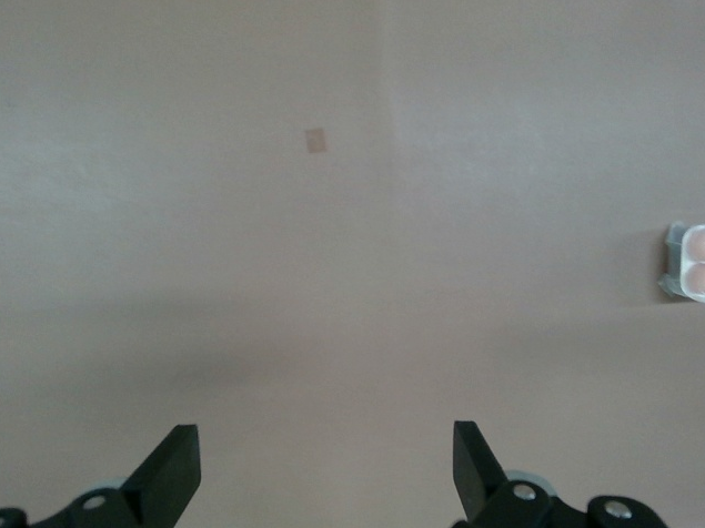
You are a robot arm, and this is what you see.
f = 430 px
(1) How far is point (342,372) from me, looking through this camera?
A: 321 mm
B: 582 mm
Solution: B: 582 mm
(2) Distance from point (691,424) to point (230,143)?
A: 1568 mm
B: 757 mm
Solution: B: 757 mm
(3) Report the depth value at point (263,192).
A: 370 mm
B: 549 mm
C: 815 mm
D: 1209 mm
Solution: B: 549 mm
(4) What's the straight distance from point (263,192) over to point (475,257)?
A: 503 mm
B: 291 mm
Solution: B: 291 mm
(5) How far away does point (244,408) sit from the point where this was shot?
A: 581 mm
B: 1105 mm
Solution: A: 581 mm
(6) Point (230,143): less than 1000 mm from camera?
A: Yes
B: No
Solution: A: Yes
(7) Quick check: how far is point (342,372) from point (244,408)?
A: 142 mm
B: 214 mm
Solution: A: 142 mm
